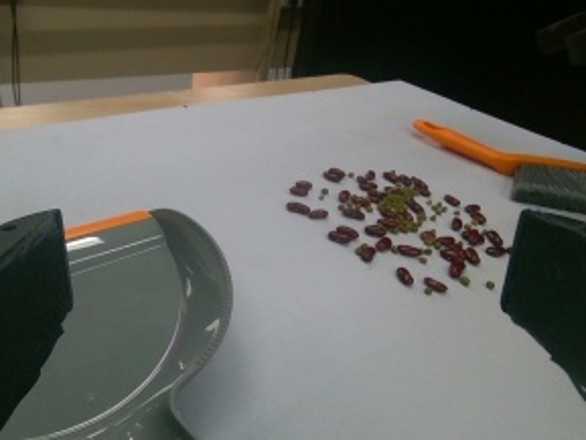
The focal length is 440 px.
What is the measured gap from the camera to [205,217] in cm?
30.0

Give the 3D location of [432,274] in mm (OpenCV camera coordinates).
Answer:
(89, 35, 298)

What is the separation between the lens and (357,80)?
0.76 meters

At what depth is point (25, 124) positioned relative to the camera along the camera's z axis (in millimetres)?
387

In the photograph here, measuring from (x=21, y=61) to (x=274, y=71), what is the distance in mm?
942

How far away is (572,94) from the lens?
848mm

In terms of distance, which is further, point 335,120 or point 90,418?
point 335,120

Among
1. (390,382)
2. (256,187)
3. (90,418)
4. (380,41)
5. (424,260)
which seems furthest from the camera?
(380,41)

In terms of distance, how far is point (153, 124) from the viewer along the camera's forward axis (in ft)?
1.36

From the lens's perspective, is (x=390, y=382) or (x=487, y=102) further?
(x=487, y=102)

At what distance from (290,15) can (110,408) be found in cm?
177.9

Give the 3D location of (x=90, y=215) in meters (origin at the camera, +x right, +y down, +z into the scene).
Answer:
(-0.132, -0.003, 0.272)

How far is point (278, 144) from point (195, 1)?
4.310ft

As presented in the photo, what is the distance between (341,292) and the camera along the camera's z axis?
26.3 cm

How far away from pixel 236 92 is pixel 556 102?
2.058 ft

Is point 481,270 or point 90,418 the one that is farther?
point 481,270

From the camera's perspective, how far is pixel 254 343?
21.6 cm

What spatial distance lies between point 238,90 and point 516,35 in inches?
24.52

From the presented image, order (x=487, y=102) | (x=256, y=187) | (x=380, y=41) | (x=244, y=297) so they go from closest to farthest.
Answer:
(x=244, y=297), (x=256, y=187), (x=487, y=102), (x=380, y=41)

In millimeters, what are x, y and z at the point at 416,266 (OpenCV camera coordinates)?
(80, 31, 302)

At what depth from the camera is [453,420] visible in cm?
20.5

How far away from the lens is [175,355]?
0.19m

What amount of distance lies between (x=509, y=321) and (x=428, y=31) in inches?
38.47
